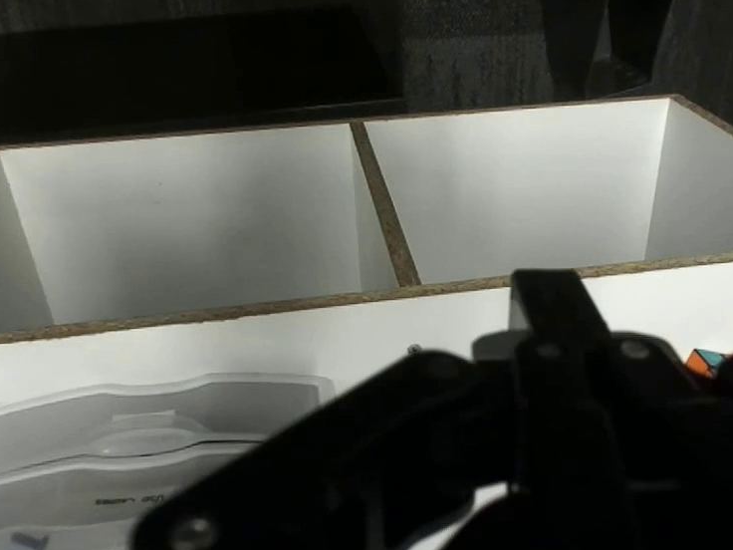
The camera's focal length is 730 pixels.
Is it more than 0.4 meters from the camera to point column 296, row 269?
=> Yes.
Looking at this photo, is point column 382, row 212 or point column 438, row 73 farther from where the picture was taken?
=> Point column 438, row 73.
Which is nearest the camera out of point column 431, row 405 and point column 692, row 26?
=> Point column 431, row 405.
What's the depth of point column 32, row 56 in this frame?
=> About 0.910 meters.
